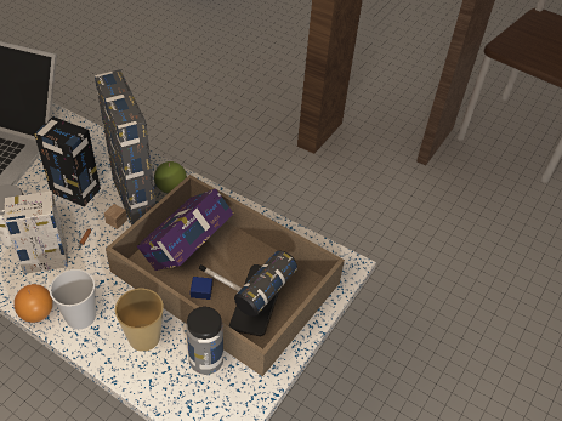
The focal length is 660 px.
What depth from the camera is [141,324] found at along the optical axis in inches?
48.76

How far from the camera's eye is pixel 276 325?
1261 millimetres

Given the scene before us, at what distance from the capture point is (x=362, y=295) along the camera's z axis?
245.4cm

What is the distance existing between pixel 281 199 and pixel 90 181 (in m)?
1.39

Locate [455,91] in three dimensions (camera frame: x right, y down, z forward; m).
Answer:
(0.683, -0.472, 2.770)

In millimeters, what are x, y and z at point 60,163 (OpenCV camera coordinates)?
(-466, -101, 1359)

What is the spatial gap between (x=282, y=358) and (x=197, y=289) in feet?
0.68

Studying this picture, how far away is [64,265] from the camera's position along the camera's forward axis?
4.310ft

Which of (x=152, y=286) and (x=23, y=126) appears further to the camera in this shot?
(x=23, y=126)

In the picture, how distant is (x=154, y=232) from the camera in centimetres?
131.9

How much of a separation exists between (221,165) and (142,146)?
1.64 m

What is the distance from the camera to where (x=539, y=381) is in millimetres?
2274

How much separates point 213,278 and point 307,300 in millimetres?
213

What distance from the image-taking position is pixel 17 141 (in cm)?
155.3

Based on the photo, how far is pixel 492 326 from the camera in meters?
2.40

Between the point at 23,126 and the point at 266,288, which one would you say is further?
the point at 23,126

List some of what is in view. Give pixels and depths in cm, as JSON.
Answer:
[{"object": "box", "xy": [185, 231], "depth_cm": 127.0}, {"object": "jar", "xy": [205, 340], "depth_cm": 109.8}, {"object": "cup", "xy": [73, 293], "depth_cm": 123.4}]
